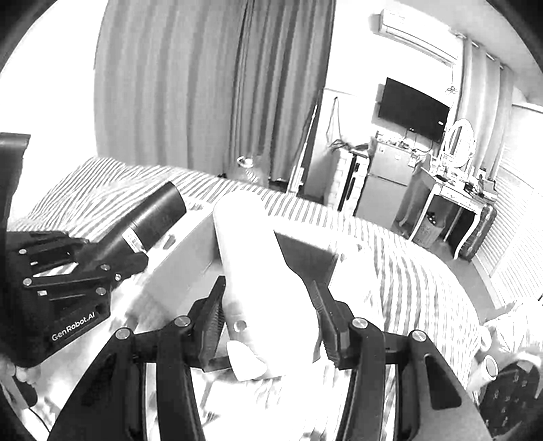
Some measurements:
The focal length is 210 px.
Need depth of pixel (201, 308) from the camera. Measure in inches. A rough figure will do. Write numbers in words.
three inches
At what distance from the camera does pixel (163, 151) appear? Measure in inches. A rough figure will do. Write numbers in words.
fifty inches
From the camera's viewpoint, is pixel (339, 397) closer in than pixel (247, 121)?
yes
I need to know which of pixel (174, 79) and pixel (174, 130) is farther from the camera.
pixel (174, 130)
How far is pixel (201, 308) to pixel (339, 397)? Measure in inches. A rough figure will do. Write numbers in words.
eleven inches
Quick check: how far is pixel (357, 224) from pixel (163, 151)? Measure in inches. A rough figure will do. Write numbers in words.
fifty-three inches
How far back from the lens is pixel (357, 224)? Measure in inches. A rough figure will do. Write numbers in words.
twenty-two inches
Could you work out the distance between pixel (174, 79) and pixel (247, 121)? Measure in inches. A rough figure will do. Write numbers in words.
forty-three inches
